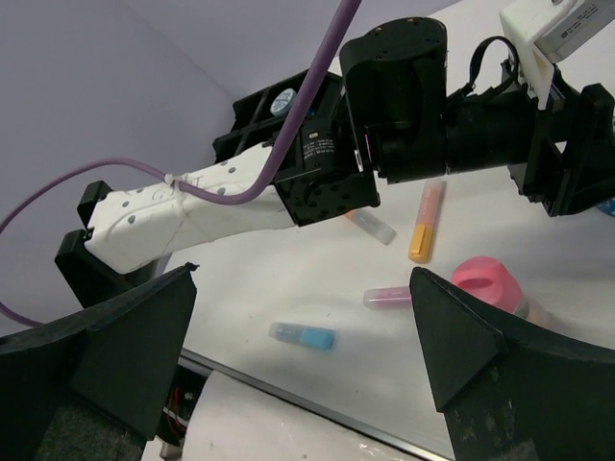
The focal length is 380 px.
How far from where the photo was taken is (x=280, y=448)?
45.2cm

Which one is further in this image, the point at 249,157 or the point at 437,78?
the point at 249,157

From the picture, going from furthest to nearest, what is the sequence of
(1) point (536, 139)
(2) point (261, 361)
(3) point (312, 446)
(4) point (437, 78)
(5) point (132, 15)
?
(5) point (132, 15) → (2) point (261, 361) → (3) point (312, 446) → (1) point (536, 139) → (4) point (437, 78)

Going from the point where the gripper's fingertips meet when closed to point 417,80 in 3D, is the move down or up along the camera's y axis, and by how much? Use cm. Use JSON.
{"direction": "up", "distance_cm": 10.9}

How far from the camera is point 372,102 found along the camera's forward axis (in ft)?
0.804

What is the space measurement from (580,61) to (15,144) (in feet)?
3.179

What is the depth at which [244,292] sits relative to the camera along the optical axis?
0.657m

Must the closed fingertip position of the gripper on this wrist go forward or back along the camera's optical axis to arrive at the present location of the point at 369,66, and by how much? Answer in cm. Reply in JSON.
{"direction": "forward", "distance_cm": 7.9}

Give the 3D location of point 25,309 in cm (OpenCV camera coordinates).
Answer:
(-58.3, 16.5, 74.9)

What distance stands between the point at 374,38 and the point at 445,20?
52.6 centimetres

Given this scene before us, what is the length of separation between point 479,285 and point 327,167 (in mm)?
136

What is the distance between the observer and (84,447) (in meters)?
0.082

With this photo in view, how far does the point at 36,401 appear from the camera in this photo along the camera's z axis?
0.219 ft

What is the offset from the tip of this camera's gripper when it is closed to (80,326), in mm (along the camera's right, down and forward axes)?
(-49, 4, -63)

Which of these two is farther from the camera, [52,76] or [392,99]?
[52,76]

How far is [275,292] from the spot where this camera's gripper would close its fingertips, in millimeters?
466

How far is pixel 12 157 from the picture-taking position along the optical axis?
2.443 feet

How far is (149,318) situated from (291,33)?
0.882 metres

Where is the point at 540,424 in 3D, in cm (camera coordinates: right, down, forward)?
(3.9, 3.4, 6.4)

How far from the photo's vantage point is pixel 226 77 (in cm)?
106.3

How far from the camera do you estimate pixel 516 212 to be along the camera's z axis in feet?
1.335

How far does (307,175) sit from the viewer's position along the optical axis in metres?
0.274

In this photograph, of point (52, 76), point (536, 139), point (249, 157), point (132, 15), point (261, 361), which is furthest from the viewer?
point (132, 15)

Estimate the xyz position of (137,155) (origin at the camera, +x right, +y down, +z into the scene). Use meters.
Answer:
(-0.437, -0.178, 0.921)

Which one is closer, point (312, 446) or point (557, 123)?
point (557, 123)

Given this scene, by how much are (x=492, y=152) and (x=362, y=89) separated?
0.106 meters

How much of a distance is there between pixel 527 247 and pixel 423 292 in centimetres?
30.8
